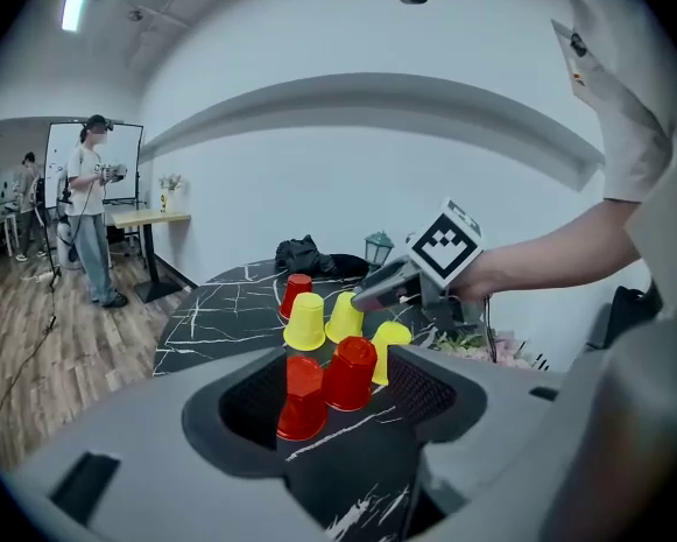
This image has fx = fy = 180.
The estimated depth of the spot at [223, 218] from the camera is 103.7 cm.
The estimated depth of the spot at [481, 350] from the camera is 25.0 cm.
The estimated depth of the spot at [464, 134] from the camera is 50.7 cm.
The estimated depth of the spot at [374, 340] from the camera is 24.5 cm.
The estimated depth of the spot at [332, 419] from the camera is 17.8 cm.
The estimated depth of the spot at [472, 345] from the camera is 26.7 cm.
